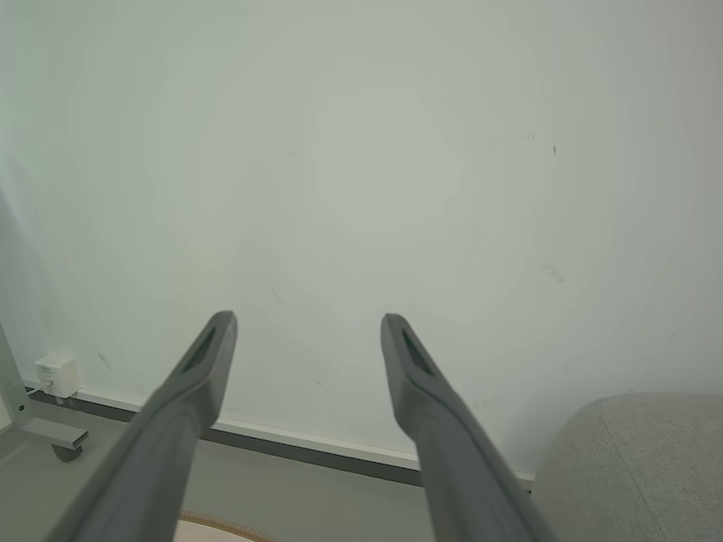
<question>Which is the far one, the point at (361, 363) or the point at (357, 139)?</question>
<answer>The point at (361, 363) is the more distant one.</answer>
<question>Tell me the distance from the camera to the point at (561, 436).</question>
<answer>That's 458 mm.</answer>
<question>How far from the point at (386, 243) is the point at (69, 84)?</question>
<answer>They're about 626 mm apart.</answer>
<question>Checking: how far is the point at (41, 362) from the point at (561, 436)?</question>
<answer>~1069 mm</answer>
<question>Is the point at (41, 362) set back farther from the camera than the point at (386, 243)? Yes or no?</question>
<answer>yes</answer>
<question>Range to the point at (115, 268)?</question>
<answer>The point at (115, 268) sits about 697 mm away.</answer>
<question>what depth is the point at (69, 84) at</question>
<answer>Close to 605 mm.</answer>
